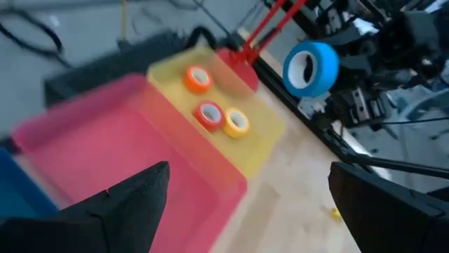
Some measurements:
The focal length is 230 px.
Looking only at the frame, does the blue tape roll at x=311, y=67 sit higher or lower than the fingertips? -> Higher.
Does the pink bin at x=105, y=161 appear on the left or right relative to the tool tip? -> Left.
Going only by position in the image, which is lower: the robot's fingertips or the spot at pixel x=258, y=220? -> The spot at pixel x=258, y=220.
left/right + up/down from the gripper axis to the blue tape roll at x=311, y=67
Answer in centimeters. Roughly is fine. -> 9 centimeters right, 3 centimeters up.
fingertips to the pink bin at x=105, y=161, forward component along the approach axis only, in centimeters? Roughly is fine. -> Approx. 19 centimeters.
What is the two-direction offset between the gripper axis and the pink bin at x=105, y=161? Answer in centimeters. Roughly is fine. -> 18 centimeters left, 10 centimeters down.
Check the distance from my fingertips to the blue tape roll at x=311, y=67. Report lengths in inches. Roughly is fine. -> Approx. 8 inches.
